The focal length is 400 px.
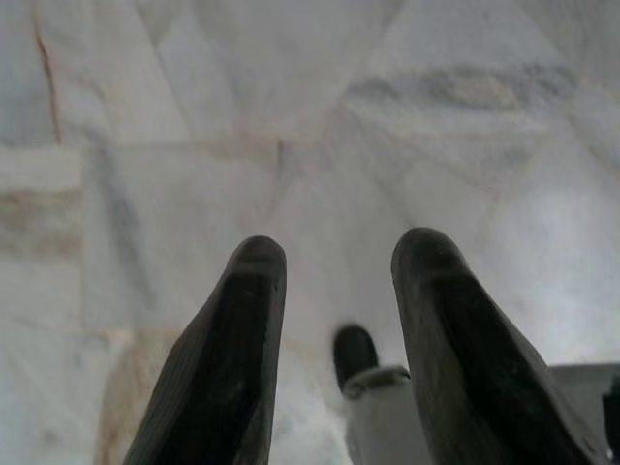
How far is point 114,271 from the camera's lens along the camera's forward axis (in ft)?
2.20

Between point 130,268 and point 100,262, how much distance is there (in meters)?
0.06

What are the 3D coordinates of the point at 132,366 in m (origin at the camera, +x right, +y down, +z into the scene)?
(-0.308, 0.222, 0.661)

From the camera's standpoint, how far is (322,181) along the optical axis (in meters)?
0.66

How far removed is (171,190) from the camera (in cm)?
67.1

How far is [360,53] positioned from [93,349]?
26.76 inches

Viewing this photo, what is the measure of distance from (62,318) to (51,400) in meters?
0.14

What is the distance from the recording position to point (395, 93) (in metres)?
0.67

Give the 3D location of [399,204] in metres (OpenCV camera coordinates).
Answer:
(0.142, -0.050, 0.657)

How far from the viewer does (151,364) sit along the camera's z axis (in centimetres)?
66.0

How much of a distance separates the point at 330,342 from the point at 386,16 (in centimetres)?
56.3

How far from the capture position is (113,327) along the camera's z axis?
66.5 centimetres

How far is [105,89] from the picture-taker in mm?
691

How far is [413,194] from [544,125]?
25.2 cm

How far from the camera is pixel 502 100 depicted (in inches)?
26.08

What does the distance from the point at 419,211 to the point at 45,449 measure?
74.4 cm

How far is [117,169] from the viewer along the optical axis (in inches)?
26.70

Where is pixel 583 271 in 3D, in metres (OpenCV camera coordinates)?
(0.445, 0.060, 0.648)
